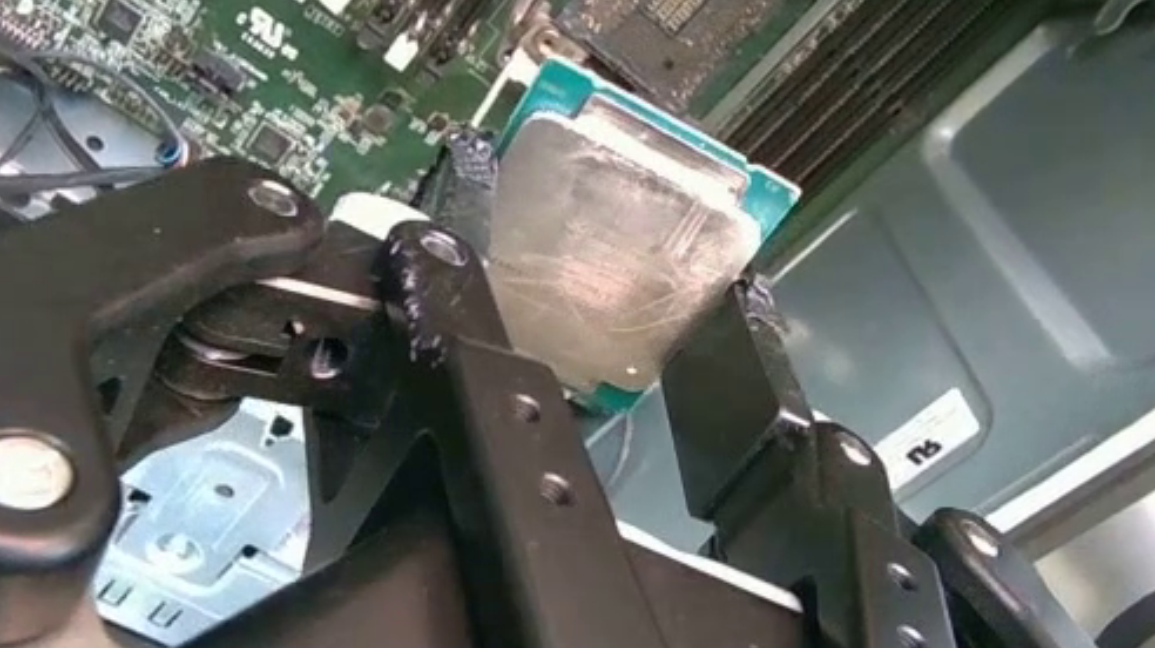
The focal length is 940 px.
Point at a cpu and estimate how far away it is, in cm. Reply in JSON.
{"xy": [616, 238], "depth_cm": 13.8}
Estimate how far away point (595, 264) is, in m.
0.14
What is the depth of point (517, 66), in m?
0.28
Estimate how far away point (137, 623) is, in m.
0.33
